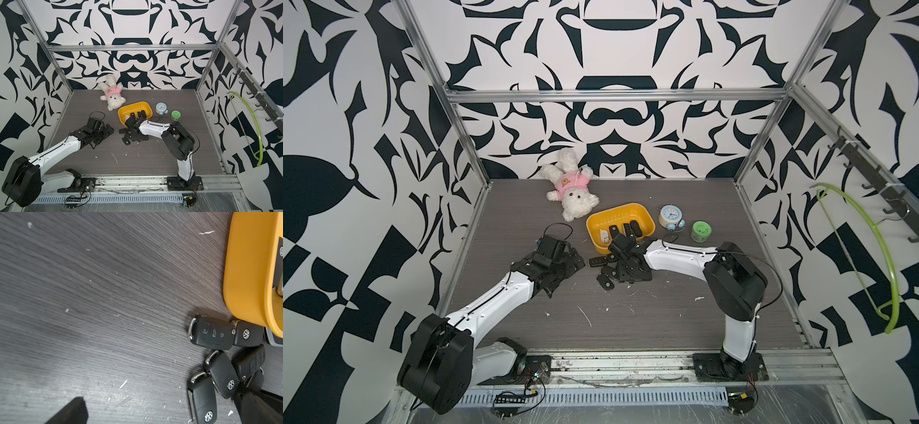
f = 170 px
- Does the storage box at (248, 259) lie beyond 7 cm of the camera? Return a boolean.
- True
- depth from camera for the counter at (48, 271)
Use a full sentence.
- The depth at the counter at (48, 271) is 13.0 cm.
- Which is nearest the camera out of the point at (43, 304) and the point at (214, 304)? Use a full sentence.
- In this photo, of the point at (43, 304) and the point at (214, 304), the one closer to the camera is the point at (43, 304).
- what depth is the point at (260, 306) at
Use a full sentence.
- The point at (260, 306) lies at roughly 14.7 cm from the camera.
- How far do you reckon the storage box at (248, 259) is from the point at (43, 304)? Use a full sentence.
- Going straight from the storage box at (248, 259) to the point at (43, 304) covers 18.7 cm.
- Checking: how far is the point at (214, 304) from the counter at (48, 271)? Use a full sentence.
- As the crow flies, the point at (214, 304) to the counter at (48, 271) is 17.3 cm.
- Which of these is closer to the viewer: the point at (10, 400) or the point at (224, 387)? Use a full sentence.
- Weighing the point at (10, 400) against the point at (224, 387) for camera distance, the nearer is the point at (10, 400).
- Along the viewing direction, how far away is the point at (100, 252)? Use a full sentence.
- The camera sees the point at (100, 252) at a depth of 14.1 cm.
